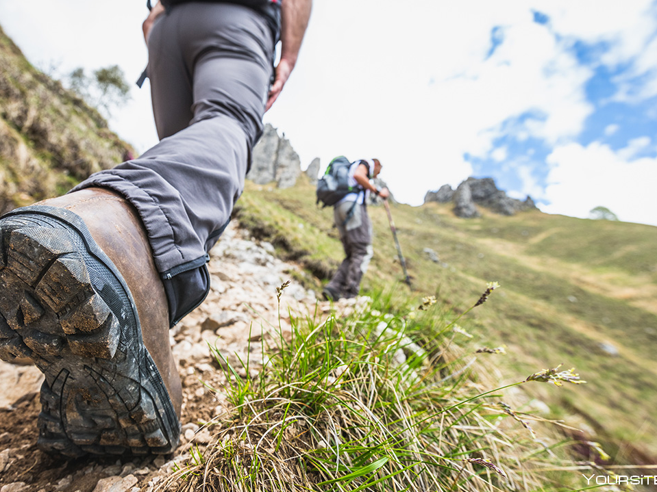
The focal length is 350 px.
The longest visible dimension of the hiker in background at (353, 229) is one hundred forty-seven centimetres.
